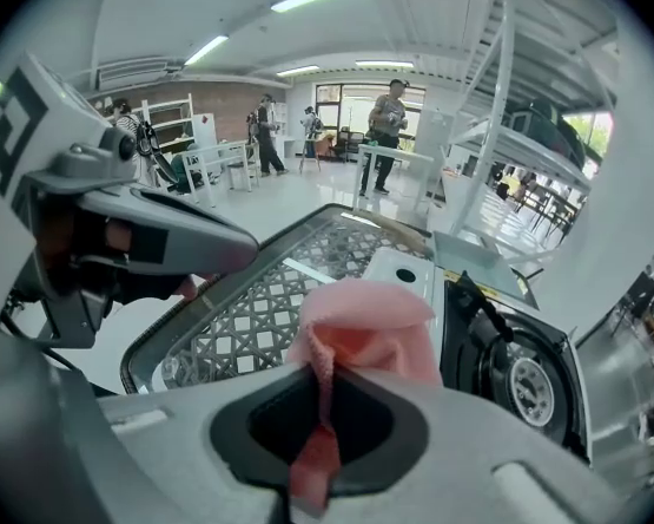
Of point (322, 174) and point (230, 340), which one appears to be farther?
point (322, 174)

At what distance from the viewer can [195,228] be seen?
0.079 m

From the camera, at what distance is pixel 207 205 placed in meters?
2.190

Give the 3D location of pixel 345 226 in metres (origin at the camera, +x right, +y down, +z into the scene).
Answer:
(0.050, -0.096, 0.467)

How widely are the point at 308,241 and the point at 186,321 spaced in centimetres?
28.0

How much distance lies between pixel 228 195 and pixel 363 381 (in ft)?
10.248

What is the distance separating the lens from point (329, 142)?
469.7 centimetres

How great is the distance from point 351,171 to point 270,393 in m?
4.606

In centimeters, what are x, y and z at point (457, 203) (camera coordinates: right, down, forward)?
(82.4, -38.0, 94.7)

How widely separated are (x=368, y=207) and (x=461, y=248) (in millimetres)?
2101

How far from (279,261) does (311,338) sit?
0.258m

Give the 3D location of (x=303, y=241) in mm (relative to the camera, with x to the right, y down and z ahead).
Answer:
(-53, -46, 392)

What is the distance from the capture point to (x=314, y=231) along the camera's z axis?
427 mm

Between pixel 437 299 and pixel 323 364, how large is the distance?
5.47 inches

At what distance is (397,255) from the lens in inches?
8.39

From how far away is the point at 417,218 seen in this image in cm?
216.1

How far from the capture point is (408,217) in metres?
2.169

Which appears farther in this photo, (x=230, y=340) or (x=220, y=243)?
(x=230, y=340)

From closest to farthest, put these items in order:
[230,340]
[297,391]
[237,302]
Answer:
[297,391], [230,340], [237,302]

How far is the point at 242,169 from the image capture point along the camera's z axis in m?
2.574

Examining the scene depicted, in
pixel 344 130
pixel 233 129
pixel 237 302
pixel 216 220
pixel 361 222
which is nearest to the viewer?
pixel 216 220

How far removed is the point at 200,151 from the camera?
1756 millimetres

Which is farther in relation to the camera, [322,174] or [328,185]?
[322,174]
